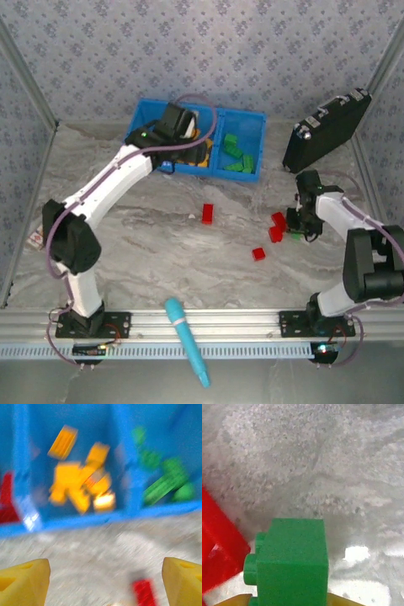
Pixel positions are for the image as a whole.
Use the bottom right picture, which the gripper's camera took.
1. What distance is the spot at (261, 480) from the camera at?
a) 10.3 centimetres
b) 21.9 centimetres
a
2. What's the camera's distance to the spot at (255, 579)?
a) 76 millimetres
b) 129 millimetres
a
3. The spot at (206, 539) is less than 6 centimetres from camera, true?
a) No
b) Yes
a
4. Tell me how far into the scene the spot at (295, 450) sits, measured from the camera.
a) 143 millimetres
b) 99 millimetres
b
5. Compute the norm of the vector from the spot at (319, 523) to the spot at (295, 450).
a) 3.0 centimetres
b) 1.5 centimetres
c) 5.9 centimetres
a
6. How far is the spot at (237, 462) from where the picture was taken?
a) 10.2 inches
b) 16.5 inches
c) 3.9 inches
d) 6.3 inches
c
